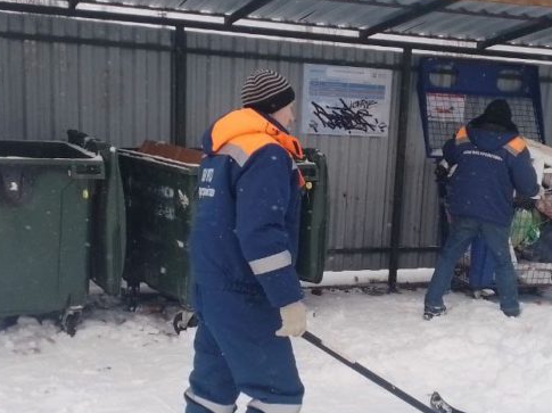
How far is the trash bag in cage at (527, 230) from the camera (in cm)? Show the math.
Edge pixels: (524, 208), (524, 246)
Actual span ≈ 32.9 cm
Apparent span = 246 - 208 = 38 px
Focal length ≈ 610 px
Depth = focal length * actual span / apparent span = 610 * 32.9 / 38 = 528.1 cm
